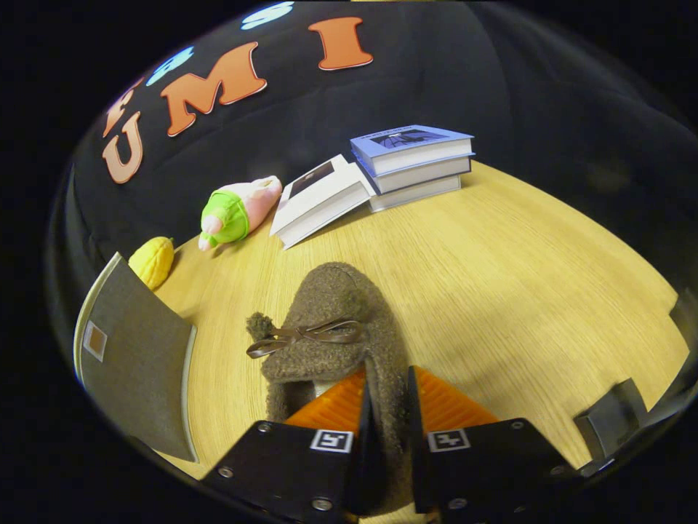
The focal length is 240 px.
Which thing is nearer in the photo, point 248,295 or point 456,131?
point 248,295

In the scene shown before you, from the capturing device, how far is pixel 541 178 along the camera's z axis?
569 mm

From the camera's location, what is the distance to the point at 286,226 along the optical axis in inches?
13.55

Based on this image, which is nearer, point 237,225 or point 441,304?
point 441,304

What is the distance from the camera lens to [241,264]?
1.261 ft

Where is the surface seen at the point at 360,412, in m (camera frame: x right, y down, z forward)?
(0.002, 0.077, 0.087)

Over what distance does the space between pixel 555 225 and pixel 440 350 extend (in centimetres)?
23.1

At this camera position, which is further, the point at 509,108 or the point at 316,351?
the point at 509,108

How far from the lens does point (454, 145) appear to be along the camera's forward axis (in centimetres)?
27.8

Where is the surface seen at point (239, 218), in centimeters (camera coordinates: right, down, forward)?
(-20.8, -9.3, 40.9)

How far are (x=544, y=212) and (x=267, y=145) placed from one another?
679 mm

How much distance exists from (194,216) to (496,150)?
41.30 inches

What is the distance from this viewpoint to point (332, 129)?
22.52 inches

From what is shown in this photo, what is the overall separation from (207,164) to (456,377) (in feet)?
2.645

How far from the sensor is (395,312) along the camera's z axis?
0.658ft

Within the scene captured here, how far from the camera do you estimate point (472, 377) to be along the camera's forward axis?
127 millimetres

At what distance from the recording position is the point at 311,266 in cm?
30.6

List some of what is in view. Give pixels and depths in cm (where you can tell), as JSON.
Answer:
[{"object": "grey panel", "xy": [139, 364]}, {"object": "brown fuzzy shoe", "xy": [331, 327], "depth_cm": 13.4}, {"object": "plush toy", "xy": [237, 211], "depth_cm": 39.8}, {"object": "yellow toy", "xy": [153, 260]}, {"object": "table", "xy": [517, 291], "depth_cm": 16.7}]
